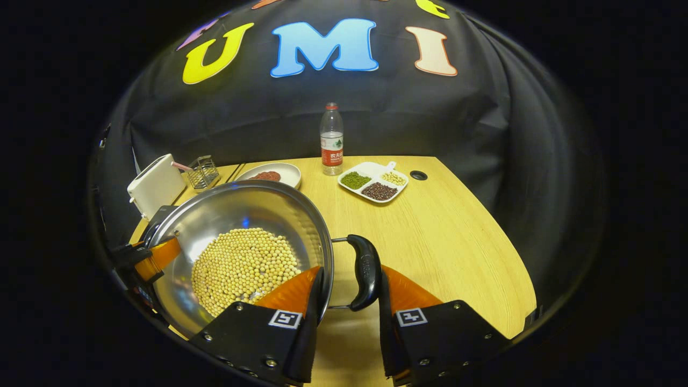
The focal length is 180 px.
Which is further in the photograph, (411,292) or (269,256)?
(269,256)

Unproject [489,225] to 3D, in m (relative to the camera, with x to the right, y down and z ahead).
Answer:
(0.357, 0.078, 0.310)

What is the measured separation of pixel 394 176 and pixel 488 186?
563 millimetres

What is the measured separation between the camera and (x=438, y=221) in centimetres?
33.8

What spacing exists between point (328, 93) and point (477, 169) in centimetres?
69.8

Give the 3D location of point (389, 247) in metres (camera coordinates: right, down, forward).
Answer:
(0.081, 0.102, 0.294)

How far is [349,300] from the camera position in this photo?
0.211m

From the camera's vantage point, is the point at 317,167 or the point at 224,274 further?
the point at 317,167

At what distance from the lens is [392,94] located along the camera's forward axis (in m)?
0.463

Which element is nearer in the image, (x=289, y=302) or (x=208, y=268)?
(x=289, y=302)

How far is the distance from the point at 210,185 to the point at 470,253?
71.8 cm

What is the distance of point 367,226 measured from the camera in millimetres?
340

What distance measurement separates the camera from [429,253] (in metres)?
0.272

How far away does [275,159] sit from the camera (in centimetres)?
60.0

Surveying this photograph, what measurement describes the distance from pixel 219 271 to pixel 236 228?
8.1cm

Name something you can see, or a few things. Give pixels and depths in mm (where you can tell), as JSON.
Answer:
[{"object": "wooden table", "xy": [446, 236], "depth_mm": 301}, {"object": "water bottle", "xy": [331, 140]}]

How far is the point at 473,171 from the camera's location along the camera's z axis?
604mm

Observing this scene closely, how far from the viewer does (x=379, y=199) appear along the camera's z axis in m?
0.386
